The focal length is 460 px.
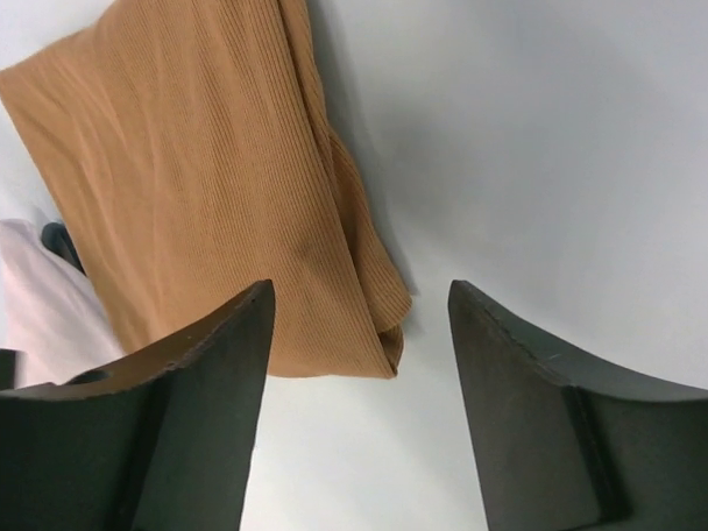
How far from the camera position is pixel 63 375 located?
40.2 cm

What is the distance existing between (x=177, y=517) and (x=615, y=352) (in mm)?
154

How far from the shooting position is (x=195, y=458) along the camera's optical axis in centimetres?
8.4

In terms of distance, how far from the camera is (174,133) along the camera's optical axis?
0.209m

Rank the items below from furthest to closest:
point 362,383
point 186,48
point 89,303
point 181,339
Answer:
point 89,303 > point 362,383 > point 186,48 > point 181,339

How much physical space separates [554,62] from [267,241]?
5.17 inches

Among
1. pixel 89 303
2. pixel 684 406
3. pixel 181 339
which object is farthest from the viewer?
pixel 89 303

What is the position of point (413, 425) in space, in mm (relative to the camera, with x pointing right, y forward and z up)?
(29, 222, -80)

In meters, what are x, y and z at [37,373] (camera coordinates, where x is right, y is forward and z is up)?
(-0.293, 0.407, -0.100)

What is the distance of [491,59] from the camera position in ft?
0.512

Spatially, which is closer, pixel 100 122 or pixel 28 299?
pixel 100 122

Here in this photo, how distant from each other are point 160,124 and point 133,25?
43mm

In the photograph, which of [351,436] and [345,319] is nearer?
[345,319]

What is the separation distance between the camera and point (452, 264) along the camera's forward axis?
0.610 feet

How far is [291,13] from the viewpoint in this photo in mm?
164

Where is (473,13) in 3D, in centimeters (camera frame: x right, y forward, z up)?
(4.2, 15.5, 8.9)

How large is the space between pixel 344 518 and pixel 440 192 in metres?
0.210

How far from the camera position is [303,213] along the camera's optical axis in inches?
7.27

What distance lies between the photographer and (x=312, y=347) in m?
0.209

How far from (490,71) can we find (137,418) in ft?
0.503

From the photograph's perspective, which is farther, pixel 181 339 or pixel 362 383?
pixel 362 383

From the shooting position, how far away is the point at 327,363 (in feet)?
0.689

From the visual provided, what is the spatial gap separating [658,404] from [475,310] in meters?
0.067
